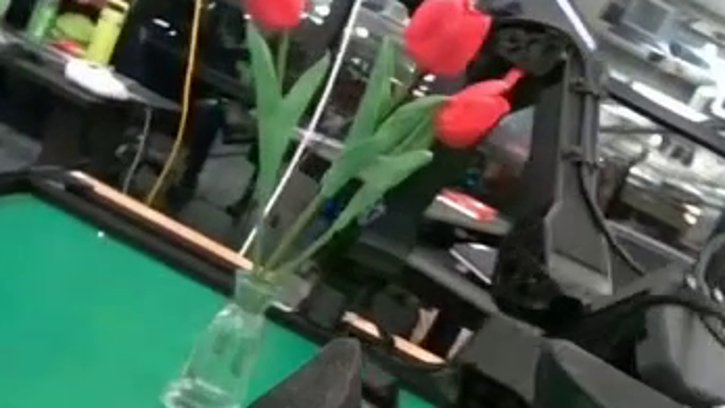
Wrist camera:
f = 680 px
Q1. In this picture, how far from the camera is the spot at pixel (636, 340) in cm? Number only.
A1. 35.7

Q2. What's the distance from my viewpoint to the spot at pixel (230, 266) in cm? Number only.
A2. 81.6

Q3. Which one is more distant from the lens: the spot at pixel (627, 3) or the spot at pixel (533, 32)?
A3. spot at pixel (627, 3)

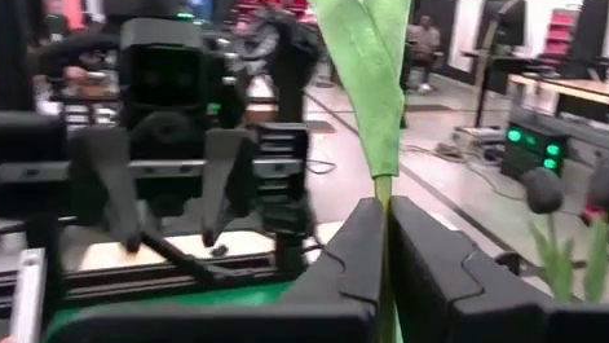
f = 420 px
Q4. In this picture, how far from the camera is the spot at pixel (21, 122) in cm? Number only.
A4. 23.2

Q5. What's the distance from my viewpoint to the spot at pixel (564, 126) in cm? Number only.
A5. 317.7

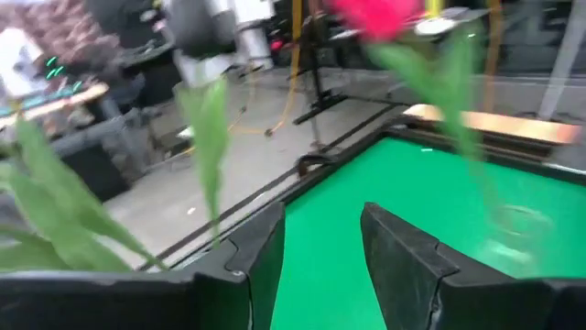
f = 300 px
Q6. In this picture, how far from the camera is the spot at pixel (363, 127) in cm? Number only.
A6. 264.9

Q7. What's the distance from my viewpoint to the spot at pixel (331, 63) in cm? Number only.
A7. 392.6

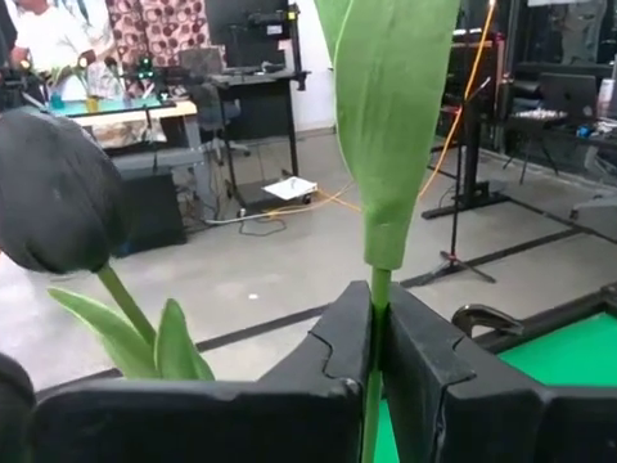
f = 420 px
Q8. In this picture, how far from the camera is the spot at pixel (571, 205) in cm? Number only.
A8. 290.3

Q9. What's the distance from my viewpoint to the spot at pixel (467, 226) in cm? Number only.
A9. 271.5

